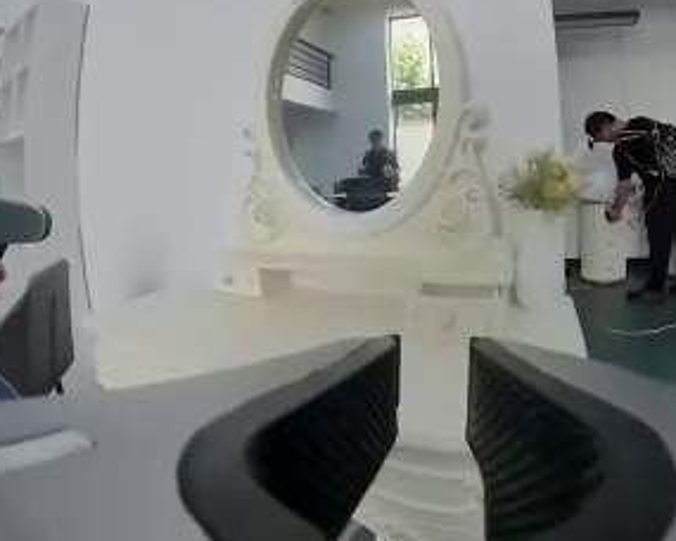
From the camera, how far is the surface at column 115, row 169 (cm)? Return JSON. Answer: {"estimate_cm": 146.9}
What is the distance between the camera and the surface at column 335, row 383 (cm)? Return JSON. Answer: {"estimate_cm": 8.8}
Depth check: which is nearer the camera, the surface at column 126, row 84 or the surface at column 276, row 209? Return JSON. Answer: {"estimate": "surface at column 276, row 209"}
Let me know the depth of the surface at column 314, row 395. (Unit: cm) Return JSON. Answer: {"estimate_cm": 8.2}
need distance the surface at column 107, row 172 to the surface at column 126, row 84
(Unit: cm) Return JSON. Answer: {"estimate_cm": 39.2}
